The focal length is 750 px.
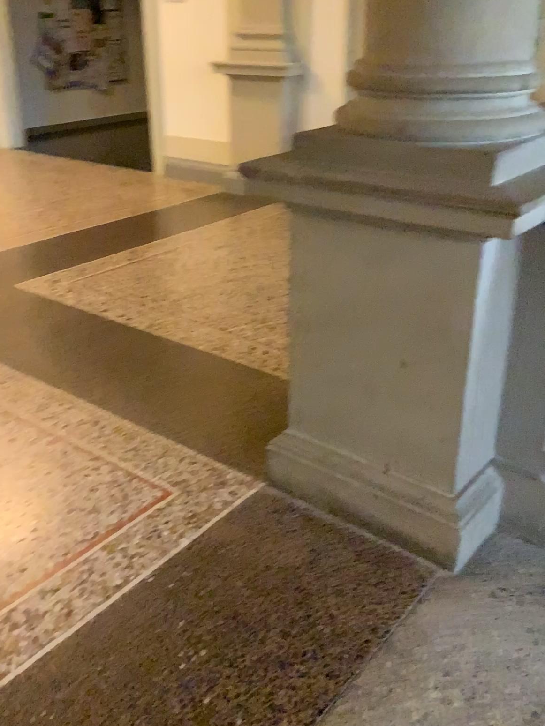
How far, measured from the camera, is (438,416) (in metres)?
1.72

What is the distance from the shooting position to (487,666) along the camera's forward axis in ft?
5.12

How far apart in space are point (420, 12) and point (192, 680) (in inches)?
55.8

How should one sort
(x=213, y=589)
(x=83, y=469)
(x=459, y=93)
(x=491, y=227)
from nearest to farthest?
(x=491, y=227) → (x=459, y=93) → (x=213, y=589) → (x=83, y=469)

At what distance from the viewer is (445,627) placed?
1.65m

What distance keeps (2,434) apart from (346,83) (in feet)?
4.97

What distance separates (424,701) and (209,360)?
1.61 metres

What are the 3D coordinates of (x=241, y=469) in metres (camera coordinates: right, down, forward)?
(-0.09, 0.31, 2.20)

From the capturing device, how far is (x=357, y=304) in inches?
68.5

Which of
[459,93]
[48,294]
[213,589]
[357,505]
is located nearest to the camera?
[459,93]

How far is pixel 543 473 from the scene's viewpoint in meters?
1.91

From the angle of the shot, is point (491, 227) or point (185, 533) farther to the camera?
point (185, 533)

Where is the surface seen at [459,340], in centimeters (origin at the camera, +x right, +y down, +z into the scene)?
(41, -5, 163)

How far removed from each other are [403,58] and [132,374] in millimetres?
1584

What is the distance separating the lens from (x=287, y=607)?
170 cm

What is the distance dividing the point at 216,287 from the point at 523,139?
216cm

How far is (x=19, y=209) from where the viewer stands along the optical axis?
15.9 ft

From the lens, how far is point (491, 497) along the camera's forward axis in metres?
1.90

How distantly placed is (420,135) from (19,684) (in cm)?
139

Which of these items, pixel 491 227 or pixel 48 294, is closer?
pixel 491 227

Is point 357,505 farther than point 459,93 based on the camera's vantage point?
Yes

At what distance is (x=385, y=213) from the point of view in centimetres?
152

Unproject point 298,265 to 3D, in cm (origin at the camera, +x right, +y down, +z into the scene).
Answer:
(6, -23, 179)
